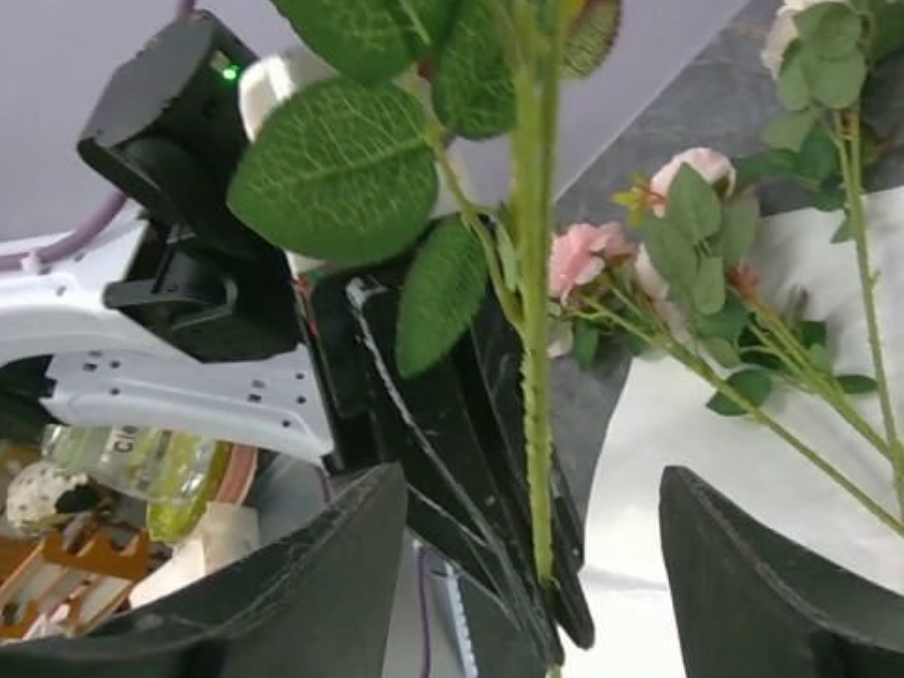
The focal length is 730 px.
Operator: In the picture, is moving to the thin green stem @ (847, 127) from the centre a move towards or away from the right edge?
(1) towards
(2) away from
Robot: 1
Operator: Starting from the centre of the picture, which direction leads away from the thin green stem @ (847, 127), right or left?
(1) right
(2) left
Robot: 2
